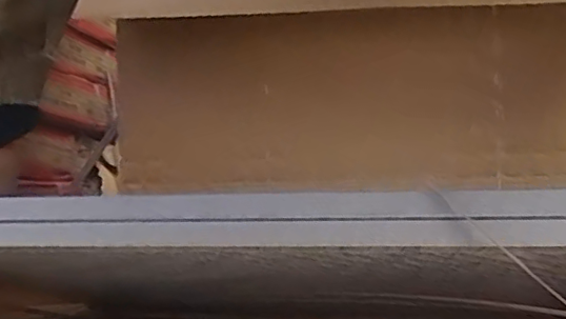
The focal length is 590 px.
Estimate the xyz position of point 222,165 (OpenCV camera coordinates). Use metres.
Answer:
(-0.066, 0.007, 0.686)

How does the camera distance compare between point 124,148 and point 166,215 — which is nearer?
point 166,215

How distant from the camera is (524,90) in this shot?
586 mm

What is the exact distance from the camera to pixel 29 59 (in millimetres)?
476

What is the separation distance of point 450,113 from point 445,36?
0.083m

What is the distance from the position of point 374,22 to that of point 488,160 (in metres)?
0.195

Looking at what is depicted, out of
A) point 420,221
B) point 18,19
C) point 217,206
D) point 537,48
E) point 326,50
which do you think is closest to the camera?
point 420,221

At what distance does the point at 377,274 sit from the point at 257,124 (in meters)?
0.308

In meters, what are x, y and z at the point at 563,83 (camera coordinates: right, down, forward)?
(0.287, -0.078, 0.569)

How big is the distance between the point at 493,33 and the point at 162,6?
0.339 m

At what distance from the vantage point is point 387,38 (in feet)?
2.073

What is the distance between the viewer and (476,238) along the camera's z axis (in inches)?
12.59

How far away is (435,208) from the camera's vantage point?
0.336 metres

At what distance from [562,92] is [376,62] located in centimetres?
19.9

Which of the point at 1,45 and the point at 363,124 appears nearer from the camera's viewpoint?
the point at 1,45

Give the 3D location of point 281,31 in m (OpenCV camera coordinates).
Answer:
(0.000, -0.146, 0.677)

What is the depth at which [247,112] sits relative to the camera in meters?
0.684

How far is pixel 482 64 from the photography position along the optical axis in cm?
60.4

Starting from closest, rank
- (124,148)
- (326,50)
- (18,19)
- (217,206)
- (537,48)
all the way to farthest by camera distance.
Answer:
(217,206) < (18,19) < (537,48) < (326,50) < (124,148)

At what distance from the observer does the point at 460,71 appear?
0.612 m

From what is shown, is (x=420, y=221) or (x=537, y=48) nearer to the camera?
(x=420, y=221)

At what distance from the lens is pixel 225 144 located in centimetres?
68.8

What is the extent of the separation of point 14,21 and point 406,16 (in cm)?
37.5
